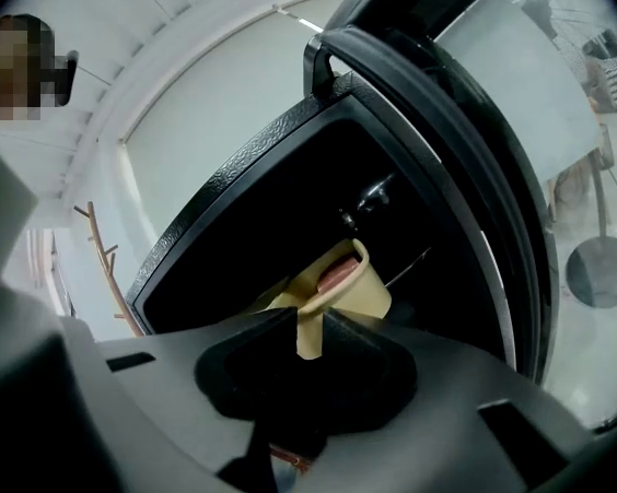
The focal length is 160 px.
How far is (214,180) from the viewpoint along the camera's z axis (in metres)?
0.128

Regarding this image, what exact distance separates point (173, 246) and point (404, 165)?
230 mm

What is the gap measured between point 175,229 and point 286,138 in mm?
139

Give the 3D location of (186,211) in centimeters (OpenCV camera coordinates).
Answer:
(-11.8, -3.1, 13.6)

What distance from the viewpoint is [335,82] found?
0.331ft

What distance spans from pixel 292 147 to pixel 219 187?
0.072 meters

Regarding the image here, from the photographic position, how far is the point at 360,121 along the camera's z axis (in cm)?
10.8

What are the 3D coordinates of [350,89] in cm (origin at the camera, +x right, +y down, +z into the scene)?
(3.6, -13.2, 10.1)

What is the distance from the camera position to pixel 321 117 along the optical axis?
0.360ft

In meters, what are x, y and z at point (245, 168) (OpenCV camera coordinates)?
(-0.053, -0.064, 0.124)

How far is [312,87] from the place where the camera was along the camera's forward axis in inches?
3.98

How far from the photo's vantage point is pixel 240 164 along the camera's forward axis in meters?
0.123

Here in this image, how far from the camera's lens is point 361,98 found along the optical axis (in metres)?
0.102

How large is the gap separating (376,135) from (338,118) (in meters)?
0.034

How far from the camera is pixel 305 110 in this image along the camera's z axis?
109mm

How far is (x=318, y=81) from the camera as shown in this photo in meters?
0.098
